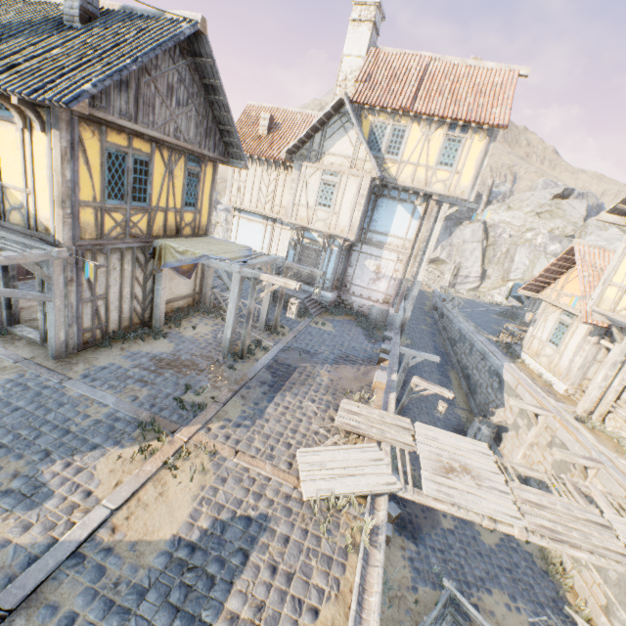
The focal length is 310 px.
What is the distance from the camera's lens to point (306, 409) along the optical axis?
859 centimetres

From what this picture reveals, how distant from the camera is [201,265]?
1284 centimetres

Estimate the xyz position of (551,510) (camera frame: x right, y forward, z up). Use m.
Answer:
(5.17, 6.80, -4.28)

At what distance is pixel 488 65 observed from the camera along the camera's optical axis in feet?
47.3

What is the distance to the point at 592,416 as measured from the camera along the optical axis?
11.9 m

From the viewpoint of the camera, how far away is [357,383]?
10508 millimetres

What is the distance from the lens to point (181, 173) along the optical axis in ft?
33.5

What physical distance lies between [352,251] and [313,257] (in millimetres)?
2154

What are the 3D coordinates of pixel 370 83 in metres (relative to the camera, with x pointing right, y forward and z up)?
(2.66, 14.57, 10.68)

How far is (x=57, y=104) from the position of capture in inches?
229

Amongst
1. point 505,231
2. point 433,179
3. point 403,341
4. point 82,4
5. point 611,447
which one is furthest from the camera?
point 505,231

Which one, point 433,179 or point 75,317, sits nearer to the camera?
point 75,317

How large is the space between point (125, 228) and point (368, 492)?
9.09 m

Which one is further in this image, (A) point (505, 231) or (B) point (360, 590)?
(A) point (505, 231)

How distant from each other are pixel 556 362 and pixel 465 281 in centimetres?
3475

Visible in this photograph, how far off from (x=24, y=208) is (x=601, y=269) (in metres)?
19.9

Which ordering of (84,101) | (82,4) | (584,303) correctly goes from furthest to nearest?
(584,303) → (82,4) → (84,101)

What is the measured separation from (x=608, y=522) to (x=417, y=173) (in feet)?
44.7

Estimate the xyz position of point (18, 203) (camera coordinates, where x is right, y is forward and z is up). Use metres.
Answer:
(-7.02, 7.45, 2.60)

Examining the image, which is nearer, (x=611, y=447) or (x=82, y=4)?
(x=82, y=4)

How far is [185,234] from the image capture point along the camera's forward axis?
37.0ft

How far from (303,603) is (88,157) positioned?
965 centimetres

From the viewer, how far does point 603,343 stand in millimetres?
12547
